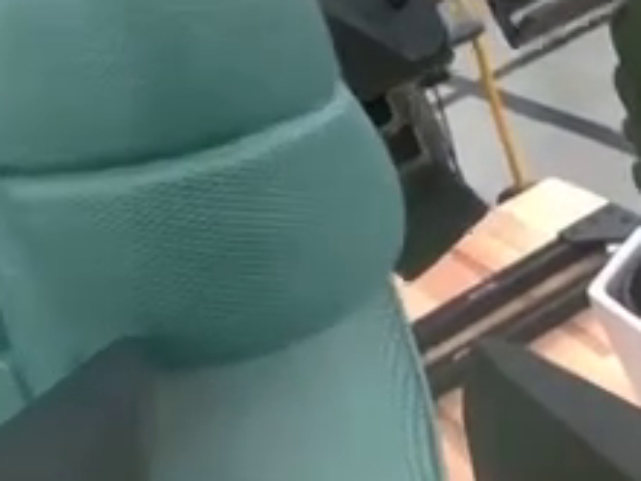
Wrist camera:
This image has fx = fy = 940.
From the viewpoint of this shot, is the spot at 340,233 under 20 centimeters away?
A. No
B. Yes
B
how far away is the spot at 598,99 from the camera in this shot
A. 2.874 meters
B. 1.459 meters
A
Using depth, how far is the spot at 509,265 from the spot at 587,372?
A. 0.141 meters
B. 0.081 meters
A
